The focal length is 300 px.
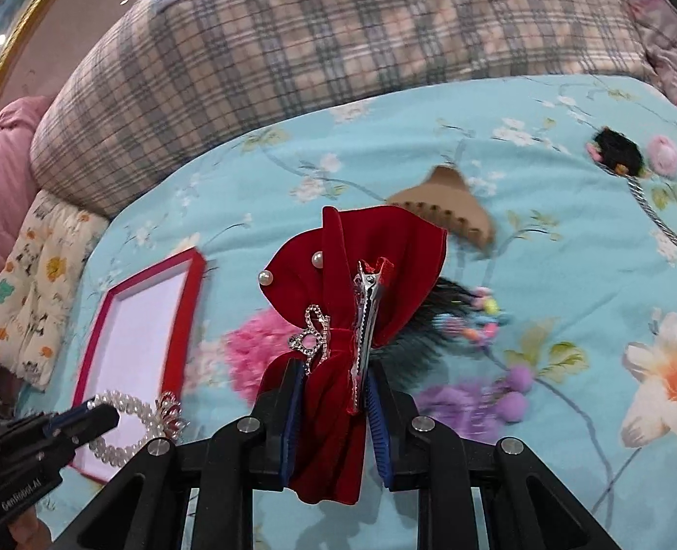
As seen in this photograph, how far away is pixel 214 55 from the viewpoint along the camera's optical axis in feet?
1.120

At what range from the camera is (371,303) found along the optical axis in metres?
0.113

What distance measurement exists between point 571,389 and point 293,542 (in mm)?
194

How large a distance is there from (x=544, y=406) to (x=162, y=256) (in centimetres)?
48.1

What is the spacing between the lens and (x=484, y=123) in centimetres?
28.8

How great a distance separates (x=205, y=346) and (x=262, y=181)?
0.227 metres

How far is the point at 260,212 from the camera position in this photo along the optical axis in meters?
0.361

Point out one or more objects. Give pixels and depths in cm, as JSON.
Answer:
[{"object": "red velvet bow hair clip", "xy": [360, 257], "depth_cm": 12.9}]

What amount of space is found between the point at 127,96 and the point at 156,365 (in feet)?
1.495

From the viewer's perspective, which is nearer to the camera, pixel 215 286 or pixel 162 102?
pixel 215 286

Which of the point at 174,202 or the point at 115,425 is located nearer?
the point at 115,425

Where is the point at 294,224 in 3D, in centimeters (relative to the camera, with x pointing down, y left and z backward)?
(-5.7, 5.0, -33.5)

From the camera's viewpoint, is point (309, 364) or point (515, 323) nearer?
point (309, 364)

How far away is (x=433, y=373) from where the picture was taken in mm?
181

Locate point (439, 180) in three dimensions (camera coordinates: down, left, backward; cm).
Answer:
(-8.3, -8.8, -24.6)

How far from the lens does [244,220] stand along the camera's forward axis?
36.5 cm

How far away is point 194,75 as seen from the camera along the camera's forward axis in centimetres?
36.1

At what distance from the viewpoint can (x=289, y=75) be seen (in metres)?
0.378
